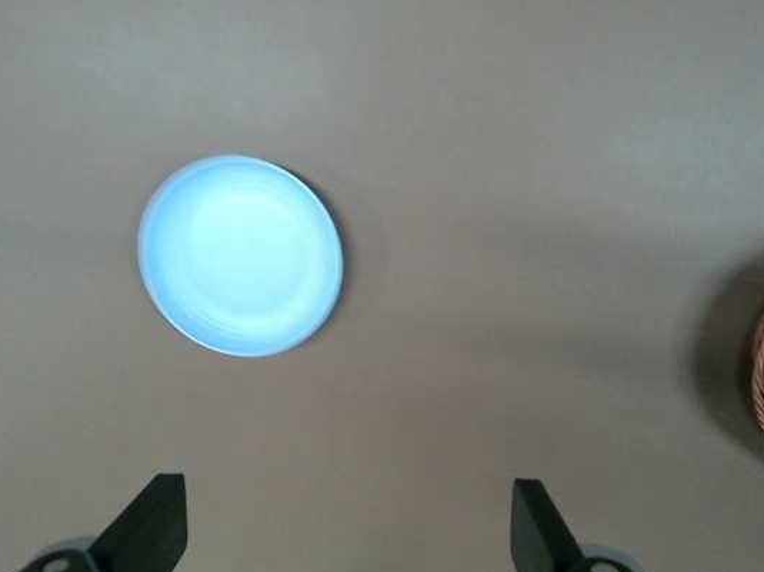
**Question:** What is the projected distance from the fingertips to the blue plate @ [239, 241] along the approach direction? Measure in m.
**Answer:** approximately 0.407 metres

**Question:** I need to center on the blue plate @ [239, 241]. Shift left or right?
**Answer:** left

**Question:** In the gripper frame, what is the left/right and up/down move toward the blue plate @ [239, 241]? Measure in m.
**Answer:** left: 0.138 metres / up: 0.087 metres

